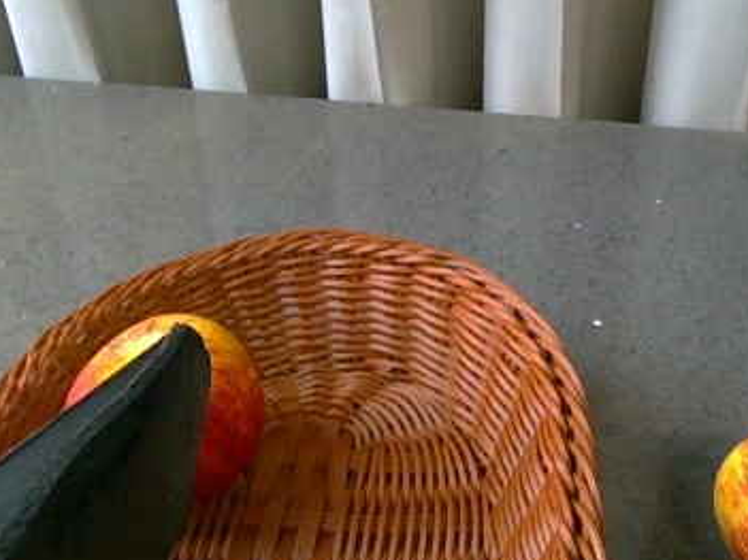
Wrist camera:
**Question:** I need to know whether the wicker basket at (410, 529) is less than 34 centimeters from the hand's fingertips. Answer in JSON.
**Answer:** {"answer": true}

